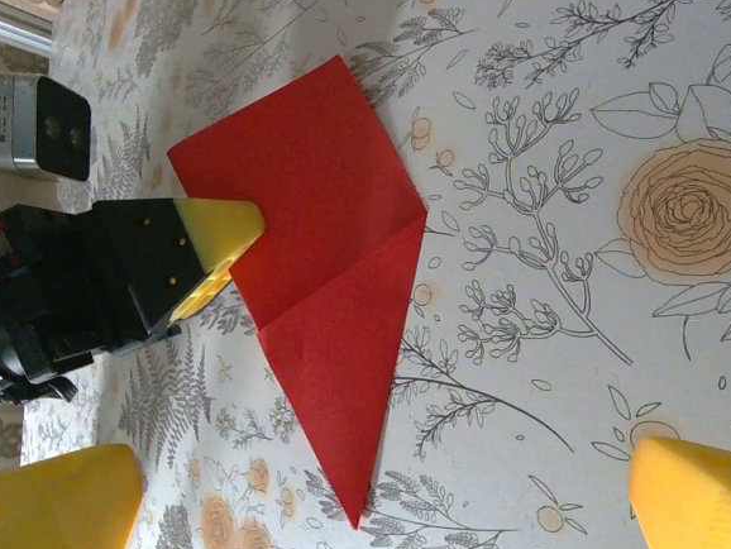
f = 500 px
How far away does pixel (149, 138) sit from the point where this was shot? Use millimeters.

Its depth is about 418 mm.

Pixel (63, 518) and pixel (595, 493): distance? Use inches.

I'd say 5.4 in.

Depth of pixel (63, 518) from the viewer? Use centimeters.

7.4 cm or so.

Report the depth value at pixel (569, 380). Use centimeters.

15.3 cm, roughly.

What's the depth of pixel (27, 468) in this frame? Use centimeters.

Estimated at 8.2 cm.

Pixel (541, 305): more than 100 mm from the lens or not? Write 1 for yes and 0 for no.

1

